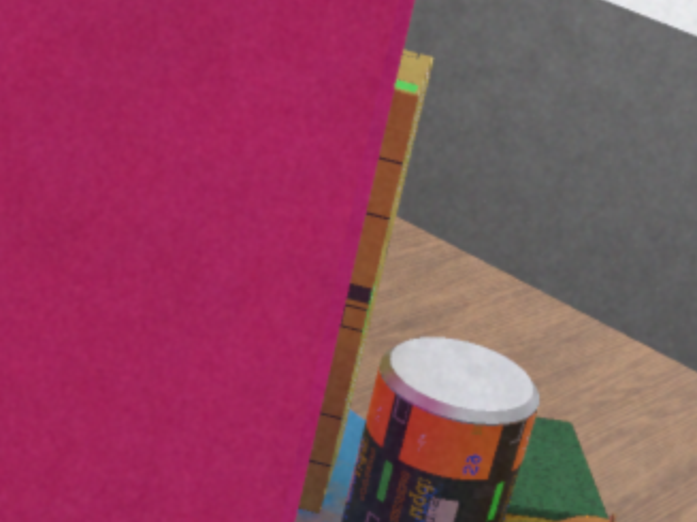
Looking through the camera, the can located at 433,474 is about 63.3 centimetres away.
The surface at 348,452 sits 78.8 centimetres from the camera.
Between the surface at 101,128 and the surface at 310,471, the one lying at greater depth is the surface at 310,471.
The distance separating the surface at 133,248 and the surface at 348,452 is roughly 44.1 centimetres.
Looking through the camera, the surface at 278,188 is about 36.1 centimetres away.
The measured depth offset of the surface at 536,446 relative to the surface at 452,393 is 13.0 centimetres.
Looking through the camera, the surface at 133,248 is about 36.3 centimetres away.
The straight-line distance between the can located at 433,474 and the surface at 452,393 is 3.6 centimetres.
